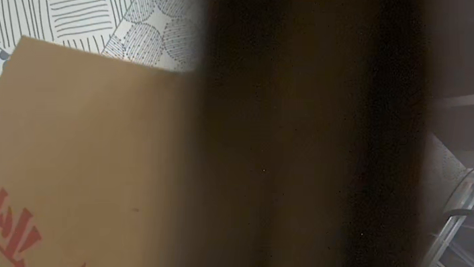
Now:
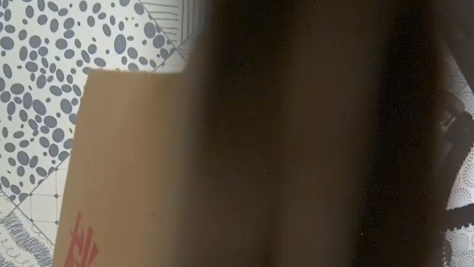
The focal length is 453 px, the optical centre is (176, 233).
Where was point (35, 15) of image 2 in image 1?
out of view
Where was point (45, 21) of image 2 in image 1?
out of view
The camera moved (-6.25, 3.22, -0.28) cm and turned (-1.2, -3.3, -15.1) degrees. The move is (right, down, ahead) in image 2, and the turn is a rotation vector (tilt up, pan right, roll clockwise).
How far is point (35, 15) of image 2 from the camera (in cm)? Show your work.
Same point in image 1: out of view, so can't triangulate
Depth: about 66.1 cm
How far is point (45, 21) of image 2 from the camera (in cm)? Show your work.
Same point in image 1: out of view, so can't triangulate
Depth: about 66.4 cm
